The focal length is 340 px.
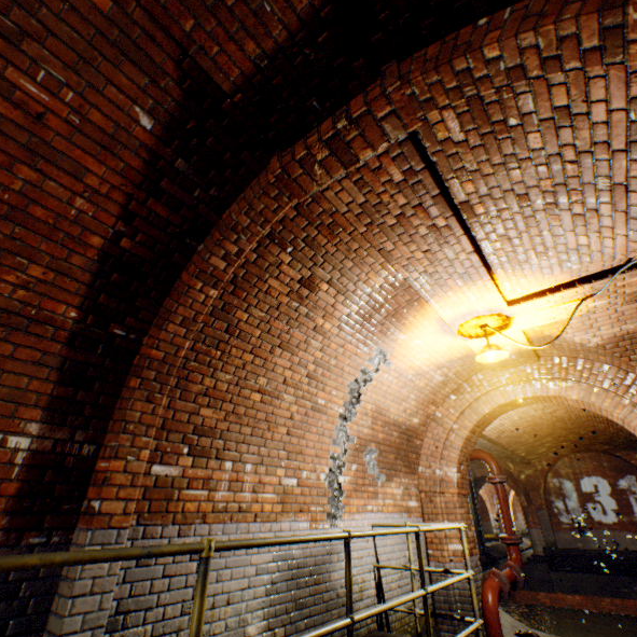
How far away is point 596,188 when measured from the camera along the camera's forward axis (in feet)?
8.19

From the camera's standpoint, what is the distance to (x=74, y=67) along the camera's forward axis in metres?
2.10

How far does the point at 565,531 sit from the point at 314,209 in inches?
815

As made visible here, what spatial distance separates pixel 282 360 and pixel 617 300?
4.35m

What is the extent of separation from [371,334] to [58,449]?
3528mm

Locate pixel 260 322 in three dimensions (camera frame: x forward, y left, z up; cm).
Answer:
(372, 62, -5)

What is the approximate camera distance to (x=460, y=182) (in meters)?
2.94

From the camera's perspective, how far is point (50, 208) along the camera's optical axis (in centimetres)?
239

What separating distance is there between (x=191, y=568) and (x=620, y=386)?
643 cm

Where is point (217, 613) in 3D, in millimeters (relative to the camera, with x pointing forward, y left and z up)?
(3018, 887, -2600)

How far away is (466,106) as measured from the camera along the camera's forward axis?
2.33m

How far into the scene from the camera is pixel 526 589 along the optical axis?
14.4 m

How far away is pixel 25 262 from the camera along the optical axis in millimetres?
2391

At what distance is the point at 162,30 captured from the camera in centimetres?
207

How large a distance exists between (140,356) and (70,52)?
6.72ft

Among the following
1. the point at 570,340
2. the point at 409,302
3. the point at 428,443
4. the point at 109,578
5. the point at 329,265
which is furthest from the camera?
the point at 428,443

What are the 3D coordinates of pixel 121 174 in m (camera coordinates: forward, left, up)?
(2.51, 1.40, 1.03)

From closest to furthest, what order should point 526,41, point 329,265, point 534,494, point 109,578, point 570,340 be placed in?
point 526,41 → point 109,578 → point 329,265 → point 570,340 → point 534,494

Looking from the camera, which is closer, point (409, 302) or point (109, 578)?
point (109, 578)

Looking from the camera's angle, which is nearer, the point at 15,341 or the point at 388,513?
the point at 15,341

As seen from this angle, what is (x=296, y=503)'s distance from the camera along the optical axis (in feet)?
13.5

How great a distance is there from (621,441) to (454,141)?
1659cm

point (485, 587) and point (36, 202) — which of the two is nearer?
point (36, 202)
